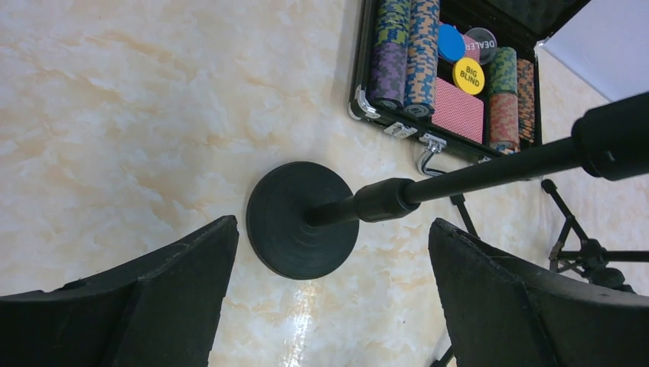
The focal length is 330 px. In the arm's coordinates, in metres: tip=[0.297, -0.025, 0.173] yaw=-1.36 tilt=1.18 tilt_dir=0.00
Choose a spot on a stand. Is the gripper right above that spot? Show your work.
Stand: pixel (304, 213)
Where the gripper would land: (245, 247)
Gap right in the image ≈ 0.045 m
Gap up in the image ≈ 0.029 m
Image right, in the arm's axes = (cos(yaw), sin(yaw)) = (cos(-1.36), sin(-1.36)) = (0.209, -0.978)
Image up, in the arm's axes = (-sin(yaw), cos(yaw)) = (0.978, 0.209)
Move = gap right · image right + gap up · image up = 0.045 · (0.209, -0.978) + 0.029 · (0.978, 0.209) = (0.038, -0.038) m
Goal = tip + move = (0.297, -0.025) + (0.038, -0.038) = (0.335, -0.063) m
Length of the move = √(0.038² + (-0.038)²) = 0.054 m
Lined up (within 0.02 m)? 0.054 ≥ 0.02, so no
